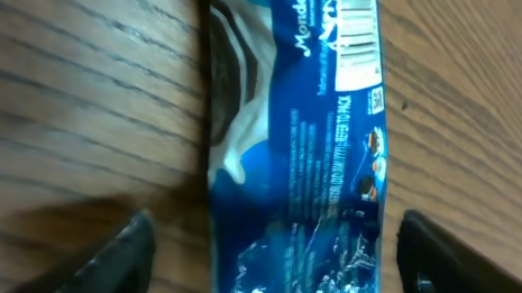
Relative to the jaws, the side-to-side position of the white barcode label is 0.8 inches to the right.
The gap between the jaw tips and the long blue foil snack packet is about 1.2 inches.
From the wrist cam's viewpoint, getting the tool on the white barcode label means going up.
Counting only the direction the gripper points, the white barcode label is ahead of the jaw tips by 0.7 inches.
